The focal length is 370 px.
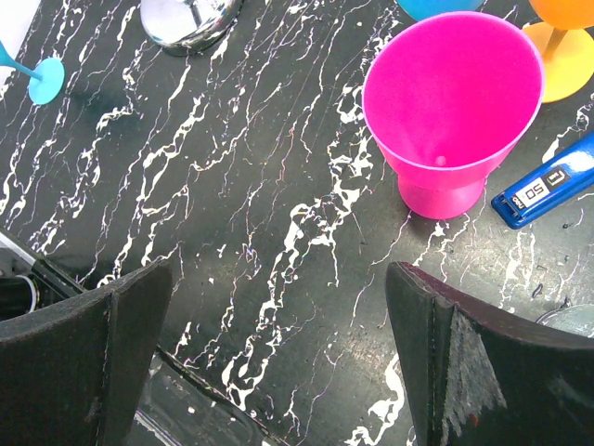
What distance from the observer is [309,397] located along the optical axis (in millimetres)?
345

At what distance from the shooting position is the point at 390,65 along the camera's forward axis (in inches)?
7.96

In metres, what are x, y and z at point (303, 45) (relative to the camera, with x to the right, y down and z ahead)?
(0.006, -0.200, 0.402)

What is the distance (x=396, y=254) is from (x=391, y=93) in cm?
16.1

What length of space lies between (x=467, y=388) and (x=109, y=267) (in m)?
0.461

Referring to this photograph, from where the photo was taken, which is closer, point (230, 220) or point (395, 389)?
point (395, 389)

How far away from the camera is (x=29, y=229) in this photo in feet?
1.698

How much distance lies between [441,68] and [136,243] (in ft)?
1.249

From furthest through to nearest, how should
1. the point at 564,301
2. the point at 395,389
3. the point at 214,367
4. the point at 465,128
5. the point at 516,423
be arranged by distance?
the point at 214,367 → the point at 395,389 → the point at 564,301 → the point at 465,128 → the point at 516,423

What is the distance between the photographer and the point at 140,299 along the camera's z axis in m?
0.117

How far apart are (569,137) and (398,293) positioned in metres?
0.271

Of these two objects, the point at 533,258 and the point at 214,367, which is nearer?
the point at 533,258

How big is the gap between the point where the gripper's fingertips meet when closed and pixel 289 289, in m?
0.223

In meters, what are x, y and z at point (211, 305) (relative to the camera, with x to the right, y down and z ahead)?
(-0.094, 0.085, 0.396)

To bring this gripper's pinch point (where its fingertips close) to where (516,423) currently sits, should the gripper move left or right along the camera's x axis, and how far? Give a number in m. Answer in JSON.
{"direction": "right", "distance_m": 0.050}

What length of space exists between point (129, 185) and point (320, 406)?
345mm

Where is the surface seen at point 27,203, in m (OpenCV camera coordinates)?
(-0.394, -0.033, 0.527)

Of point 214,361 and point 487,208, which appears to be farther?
point 214,361

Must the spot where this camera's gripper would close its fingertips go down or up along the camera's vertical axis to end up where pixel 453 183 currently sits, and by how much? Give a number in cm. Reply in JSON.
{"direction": "up", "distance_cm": 4.1}

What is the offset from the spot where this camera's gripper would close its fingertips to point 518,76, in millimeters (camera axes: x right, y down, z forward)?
(121, -93, 35)

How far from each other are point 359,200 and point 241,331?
0.180 metres

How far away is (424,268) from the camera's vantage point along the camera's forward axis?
32.5 cm

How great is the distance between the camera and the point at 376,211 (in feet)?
1.141

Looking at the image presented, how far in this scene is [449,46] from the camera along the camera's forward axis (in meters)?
0.200

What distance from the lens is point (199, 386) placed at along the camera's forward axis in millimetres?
389

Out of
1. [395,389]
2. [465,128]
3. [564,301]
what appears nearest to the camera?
[465,128]

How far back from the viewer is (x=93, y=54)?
0.522 m
